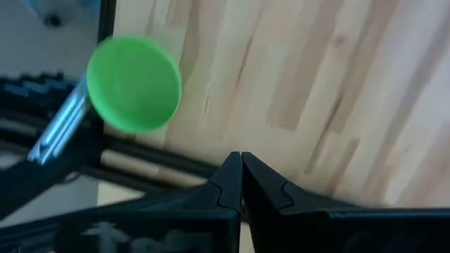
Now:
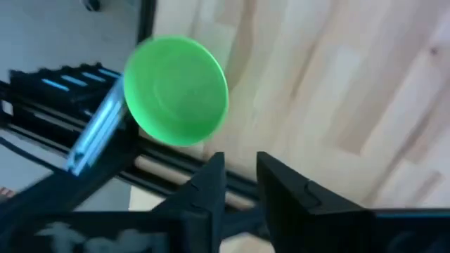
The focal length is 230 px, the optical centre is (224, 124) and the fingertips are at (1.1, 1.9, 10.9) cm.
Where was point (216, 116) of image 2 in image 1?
[173, 104]
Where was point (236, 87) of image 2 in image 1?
[189, 79]
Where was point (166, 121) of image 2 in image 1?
[128, 112]
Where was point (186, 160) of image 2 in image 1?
[149, 151]
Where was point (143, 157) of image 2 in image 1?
[108, 153]
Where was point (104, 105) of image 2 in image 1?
[67, 102]
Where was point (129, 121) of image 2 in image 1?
[93, 118]
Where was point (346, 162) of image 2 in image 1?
[285, 139]
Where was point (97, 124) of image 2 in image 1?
[62, 118]
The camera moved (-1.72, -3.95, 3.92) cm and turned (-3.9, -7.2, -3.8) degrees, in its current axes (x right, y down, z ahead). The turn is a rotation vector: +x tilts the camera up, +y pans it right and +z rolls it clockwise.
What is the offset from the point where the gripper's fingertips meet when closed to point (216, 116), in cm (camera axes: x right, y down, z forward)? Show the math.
In image 1: (173, 104)
Lens distortion: small
Corrected for the turn = (173, 104) rotated by (3.9, 7.2, 3.8) degrees = (204, 86)
Parallax in y = 86 - 116 = -30 px
Pixels from centre = 86 - 124 = -38 px
Depth = (focal length · move down - pixels from centre · move ahead) / parallax = (230 · (-3.95) - (-38) · 3.92) / (-30) = (-908.5 - (-148.96)) / (-30) = -759.54 / (-30) = 25.3 cm
Right of the camera = (x - centre x) · depth / focal length = (216 - 224) · 25.3 / 230 = -0.9 cm
Down from the camera = (y - centre y) · depth / focal length = (116 - 124) · 25.3 / 230 = -0.9 cm
From the fingertips = (right, down, depth) - fingertips = (-0.9, -0.9, 25.3) - (1.1, 1.9, 10.9) = (-2.0, -2.8, 14.4) cm
Between the fingers? no
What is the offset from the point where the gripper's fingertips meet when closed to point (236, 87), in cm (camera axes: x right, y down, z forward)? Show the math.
In image 1: (189, 79)
Lens distortion: small
Corrected for the turn = (189, 79) rotated by (3.9, 7.2, 3.8) degrees = (221, 62)
Parallax in y = 62 - 87 = -25 px
Pixels from centre = 62 - 124 = -62 px
Depth = (focal length · move down - pixels from centre · move ahead) / parallax = (230 · (-3.95) - (-62) · 3.92) / (-25) = (-908.5 - (-243.04)) / (-25) = -665.46 / (-25) = 26.6 cm
Right of the camera = (x - centre x) · depth / focal length = (236 - 224) · 26.6 / 230 = 1.4 cm
Down from the camera = (y - centre y) · depth / focal length = (87 - 124) · 26.6 / 230 = -4.3 cm
From the fingertips = (right, down, depth) - fingertips = (1.4, -4.3, 26.6) - (1.1, 1.9, 10.9) = (0.3, -6.2, 15.7) cm
Between the fingers? no
